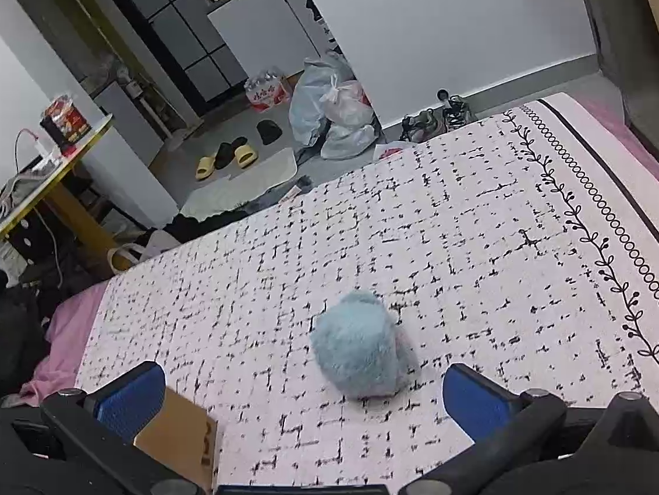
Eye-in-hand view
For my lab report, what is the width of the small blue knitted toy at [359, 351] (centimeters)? 6.8 cm
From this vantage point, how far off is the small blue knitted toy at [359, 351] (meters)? 0.336 m
